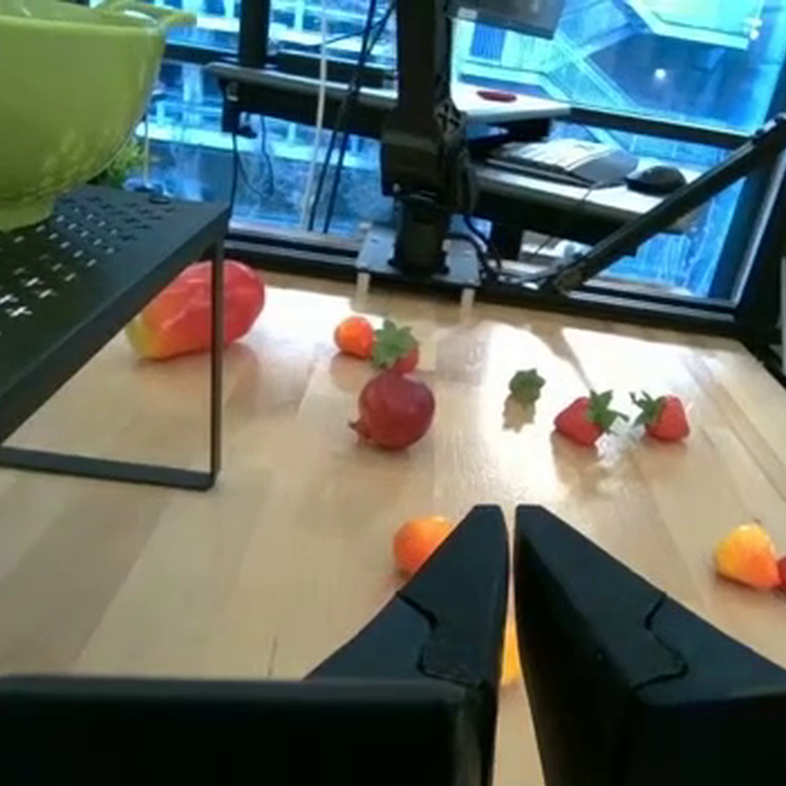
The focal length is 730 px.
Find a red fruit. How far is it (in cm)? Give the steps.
Location: (397, 401)
Edge pixels: (358, 400), (428, 423)
Size in the image = sqrt((428 - 358)^2 + (423 - 400)^2) = 74 px
Physical size: about 4.6 cm
Depth = focal length * physical size / size in the image = 730 * 4.6 / 74 = 45.4 cm
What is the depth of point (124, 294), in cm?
22.5
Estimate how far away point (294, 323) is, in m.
0.627
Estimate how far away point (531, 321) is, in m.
0.730
